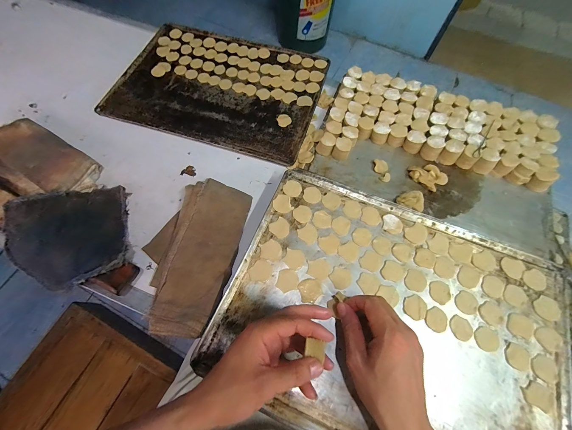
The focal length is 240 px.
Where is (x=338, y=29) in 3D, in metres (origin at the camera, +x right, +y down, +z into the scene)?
(0.409, -1.439, 1.884)

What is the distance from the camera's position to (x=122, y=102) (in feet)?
1.769

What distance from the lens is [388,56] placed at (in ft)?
6.175

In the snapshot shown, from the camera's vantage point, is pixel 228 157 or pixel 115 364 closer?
pixel 228 157

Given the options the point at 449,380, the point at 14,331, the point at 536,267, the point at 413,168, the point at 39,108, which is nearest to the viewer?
the point at 449,380

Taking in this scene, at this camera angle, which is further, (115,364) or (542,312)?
(115,364)

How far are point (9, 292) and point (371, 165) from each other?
156.1 cm

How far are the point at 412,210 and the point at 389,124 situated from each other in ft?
0.641

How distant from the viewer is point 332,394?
300mm

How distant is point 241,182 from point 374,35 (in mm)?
2060

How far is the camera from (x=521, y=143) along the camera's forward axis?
0.471 m

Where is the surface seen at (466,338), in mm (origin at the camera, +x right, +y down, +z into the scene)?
(248, 168, 333)

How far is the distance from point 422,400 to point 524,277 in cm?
26.6

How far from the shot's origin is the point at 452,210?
1.485ft

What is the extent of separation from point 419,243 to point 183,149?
1.544 feet

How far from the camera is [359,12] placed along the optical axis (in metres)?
1.786

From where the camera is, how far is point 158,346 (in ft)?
2.830

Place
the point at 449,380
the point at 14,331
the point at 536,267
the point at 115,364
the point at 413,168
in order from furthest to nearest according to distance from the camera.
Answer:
the point at 14,331 > the point at 115,364 > the point at 413,168 > the point at 536,267 > the point at 449,380

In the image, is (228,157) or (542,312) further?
(228,157)

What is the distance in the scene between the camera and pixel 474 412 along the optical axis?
30.0 centimetres

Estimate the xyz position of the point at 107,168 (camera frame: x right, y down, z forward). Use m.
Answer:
(-0.354, -0.091, 0.482)

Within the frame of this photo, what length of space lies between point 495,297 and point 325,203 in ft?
0.931

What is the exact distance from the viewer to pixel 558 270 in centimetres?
36.5
